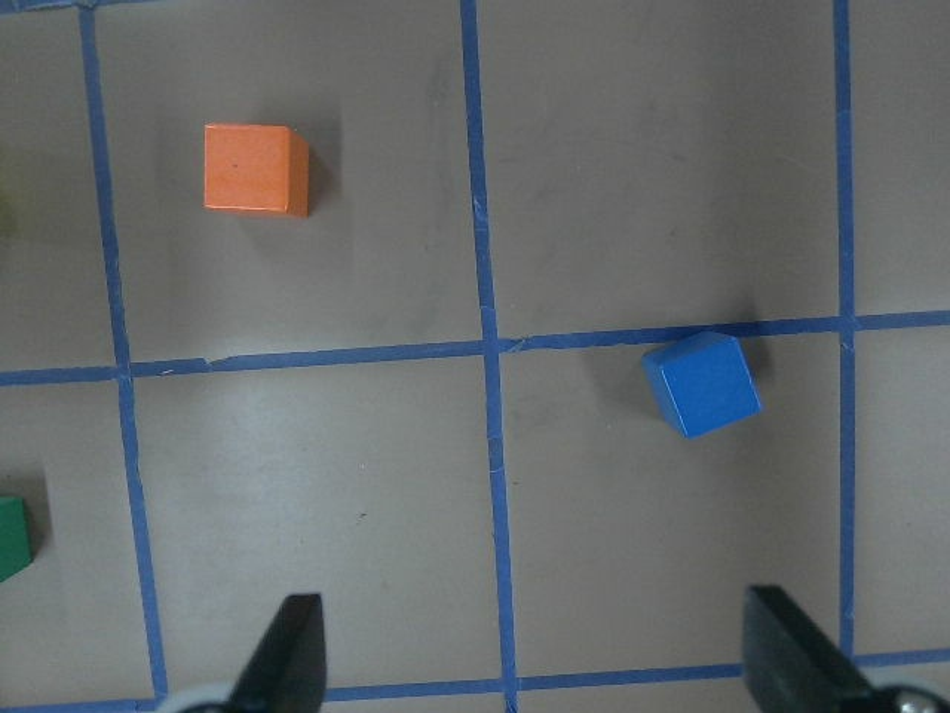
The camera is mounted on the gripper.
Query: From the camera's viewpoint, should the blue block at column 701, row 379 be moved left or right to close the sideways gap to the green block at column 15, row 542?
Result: Left.
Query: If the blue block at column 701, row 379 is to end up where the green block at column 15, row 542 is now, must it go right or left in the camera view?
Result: Left.
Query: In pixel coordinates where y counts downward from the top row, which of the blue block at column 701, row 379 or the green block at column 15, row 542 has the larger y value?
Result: The green block.
